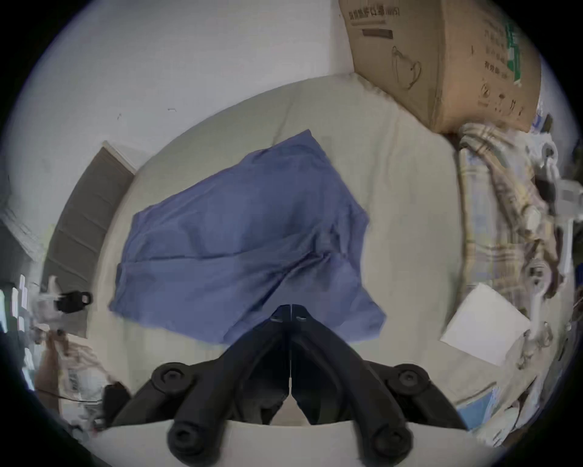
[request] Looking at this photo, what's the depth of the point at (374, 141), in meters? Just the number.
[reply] 0.282
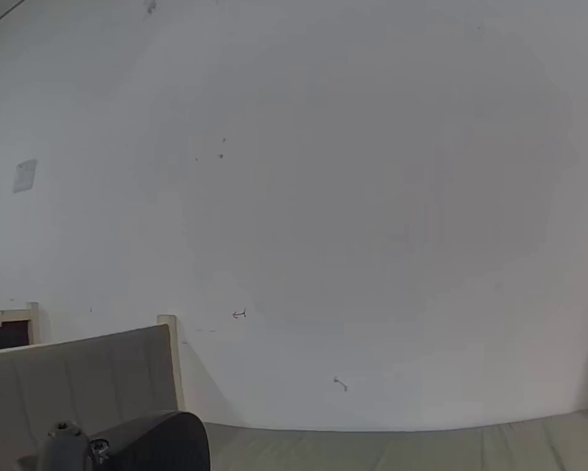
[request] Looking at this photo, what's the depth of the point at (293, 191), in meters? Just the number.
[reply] 1.153
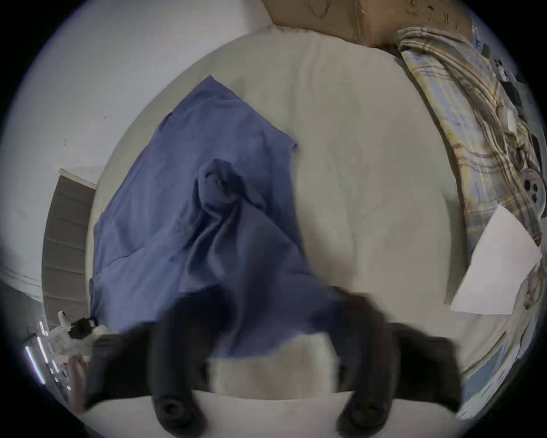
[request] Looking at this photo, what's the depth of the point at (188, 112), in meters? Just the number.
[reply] 0.184
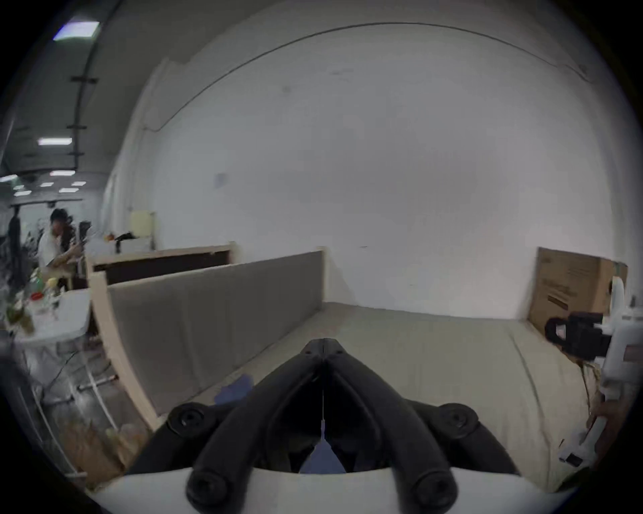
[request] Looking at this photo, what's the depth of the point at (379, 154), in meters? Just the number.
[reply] 1.070
